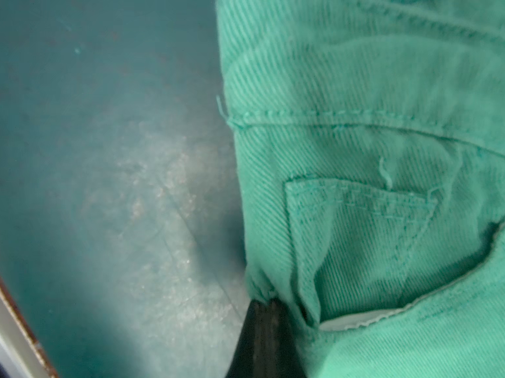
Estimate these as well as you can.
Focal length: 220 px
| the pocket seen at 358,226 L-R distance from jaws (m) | right 0.03 |
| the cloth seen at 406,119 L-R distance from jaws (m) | right 0.05 |
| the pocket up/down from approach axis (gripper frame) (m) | up 0.04 |
